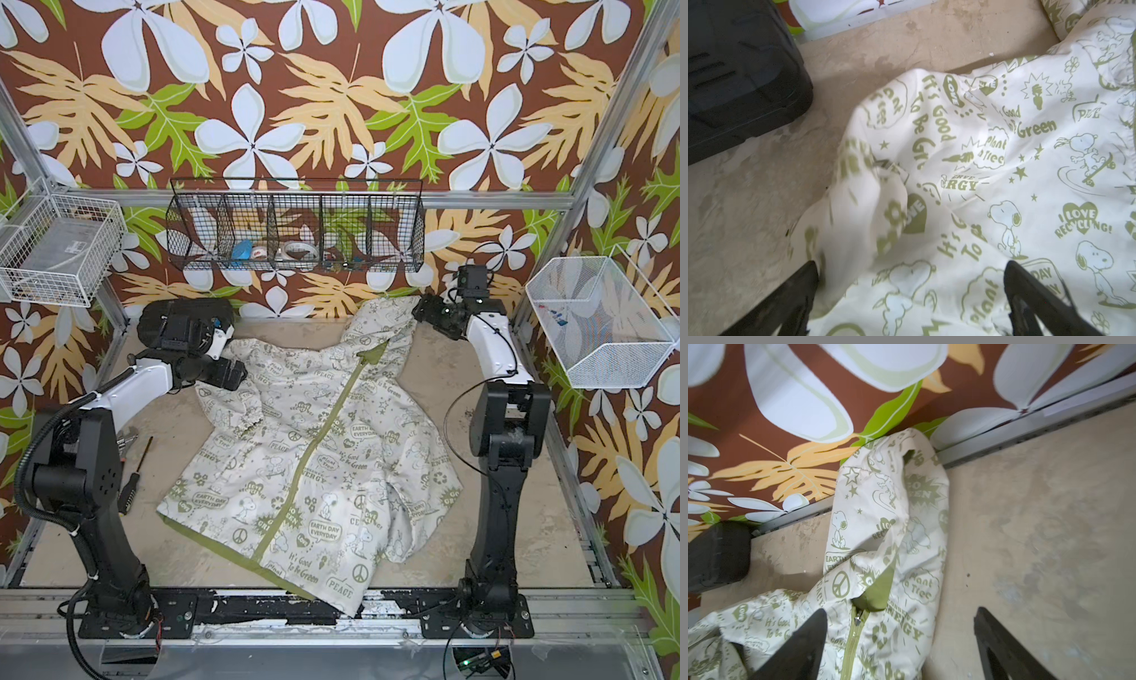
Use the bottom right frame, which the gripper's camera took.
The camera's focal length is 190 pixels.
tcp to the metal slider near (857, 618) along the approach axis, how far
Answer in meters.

0.112 meters

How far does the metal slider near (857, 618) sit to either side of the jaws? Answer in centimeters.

6.0 centimeters left

